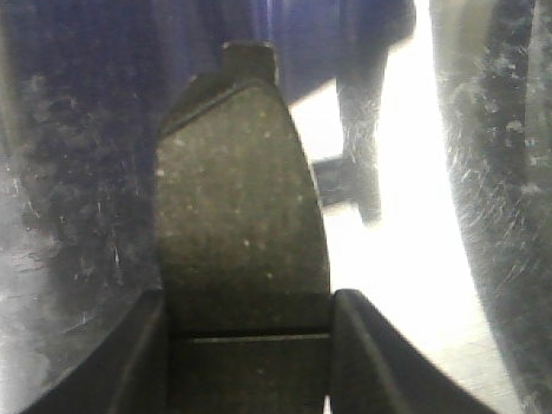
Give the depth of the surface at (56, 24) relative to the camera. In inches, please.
Roughly 13.9 in.
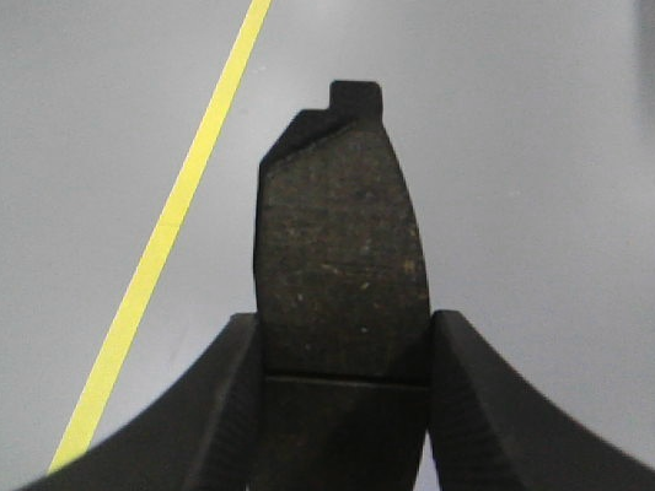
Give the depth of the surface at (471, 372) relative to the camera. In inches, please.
Roughly 3.6 in.
